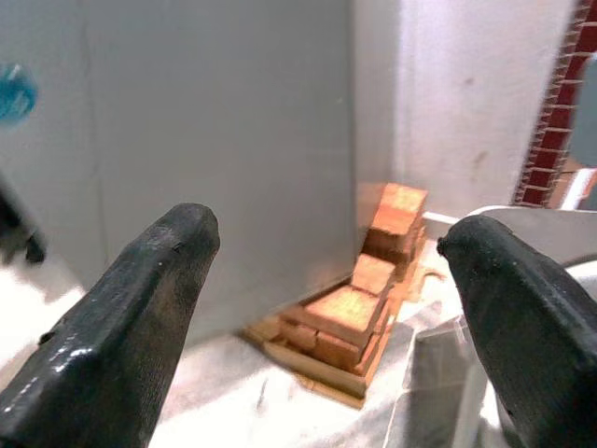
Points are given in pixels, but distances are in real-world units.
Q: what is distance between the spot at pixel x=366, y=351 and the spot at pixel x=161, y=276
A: around 76.6 centimeters
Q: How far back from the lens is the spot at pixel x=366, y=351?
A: around 77.0 centimeters
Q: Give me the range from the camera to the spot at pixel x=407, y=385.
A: around 81.3 centimeters
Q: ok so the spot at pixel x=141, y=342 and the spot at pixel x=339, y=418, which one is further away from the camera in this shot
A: the spot at pixel x=339, y=418
